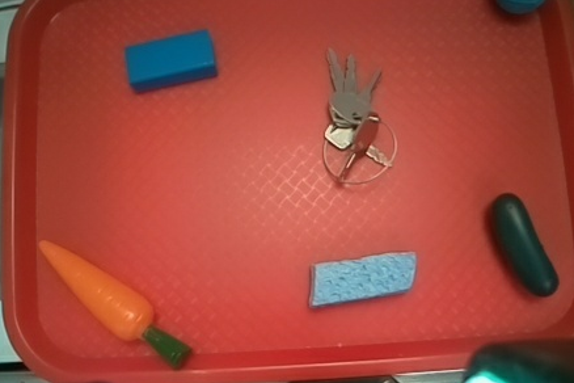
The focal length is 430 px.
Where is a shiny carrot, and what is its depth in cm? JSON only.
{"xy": [100, 291], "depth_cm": 26.8}
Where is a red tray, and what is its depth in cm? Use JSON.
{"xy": [291, 361], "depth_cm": 28.0}
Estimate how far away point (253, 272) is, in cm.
29.4
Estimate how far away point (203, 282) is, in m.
0.29
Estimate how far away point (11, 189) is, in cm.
28.2
